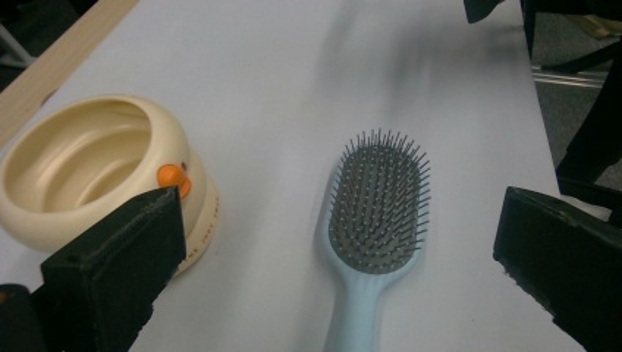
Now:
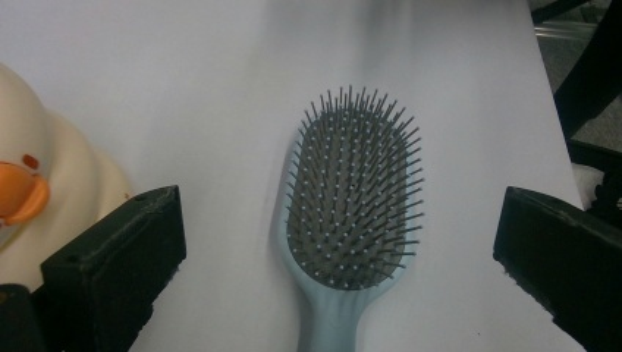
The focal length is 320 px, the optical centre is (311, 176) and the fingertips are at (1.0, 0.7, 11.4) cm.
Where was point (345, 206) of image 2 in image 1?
[372, 211]
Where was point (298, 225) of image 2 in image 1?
[337, 223]
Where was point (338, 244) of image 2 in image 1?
[365, 237]
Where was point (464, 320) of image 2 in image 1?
[463, 309]
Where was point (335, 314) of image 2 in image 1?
[360, 293]
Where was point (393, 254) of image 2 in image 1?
[407, 249]
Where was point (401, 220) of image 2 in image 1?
[413, 225]
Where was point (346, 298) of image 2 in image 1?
[370, 280]
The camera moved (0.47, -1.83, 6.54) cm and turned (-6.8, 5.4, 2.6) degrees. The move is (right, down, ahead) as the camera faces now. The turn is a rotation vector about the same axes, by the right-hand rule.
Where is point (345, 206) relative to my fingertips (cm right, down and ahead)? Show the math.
In image 1: (372, 211)
Lens distortion: small
With the camera's turn undone = (372, 211) rotated by (6.8, -5.4, -2.6) degrees = (342, 171)
Parallax in y = 171 − 206 = -35 px
Pixels from centre = 171 − 176 = -5 px
Depth = (focal length × move down − pixels from centre × move ahead) ÷ parallax = (320 × (-1.83) − (-5) × 6.54) ÷ (-35) = (-585.6 − (-32.7)) ÷ (-35) = -552.9 ÷ (-35) = 15.8 cm
Right of the camera = (x − centre x) × depth ÷ focal length = (345 − 311) × 15.8 ÷ 320 = 1.7 cm
Down from the camera = (y − centre y) × depth ÷ focal length = (206 − 176) × 15.8 ÷ 320 = 1.5 cm
Offset = (right, down, depth) − fingertips = (1.7, 1.5, 15.8) − (1.0, 0.7, 11.4) = (0.7, 0.8, 4.4) cm
Between the fingers? no
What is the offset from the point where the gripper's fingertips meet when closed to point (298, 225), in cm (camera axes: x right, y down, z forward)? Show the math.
In image 1: (337, 223)
Lens distortion: small
With the camera's turn undone = (337, 223) rotated by (6.8, -5.4, -2.6) degrees = (308, 184)
Parallax in y = 184 − 225 = -41 px
Pixels from centre = 184 − 176 = 8 px
Depth = (focal length × move down − pixels from centre × move ahead) ÷ parallax = (320 × (-1.83) − 8 × 6.54) ÷ (-41) = (-585.6 − 52.32) ÷ (-41) = -637.92 ÷ (-41) = 15.6 cm
Right of the camera = (x − centre x) × depth ÷ focal length = (298 − 311) × 15.6 ÷ 320 = -0.6 cm
Down from the camera = (y − centre y) × depth ÷ focal length = (225 − 176) × 15.6 ÷ 320 = 2.4 cm
Offset = (right, down, depth) − fingertips = (-0.6, 2.4, 15.6) − (1.0, 0.7, 11.4) = (-1.6, 1.7, 4.2) cm
Between the fingers? no
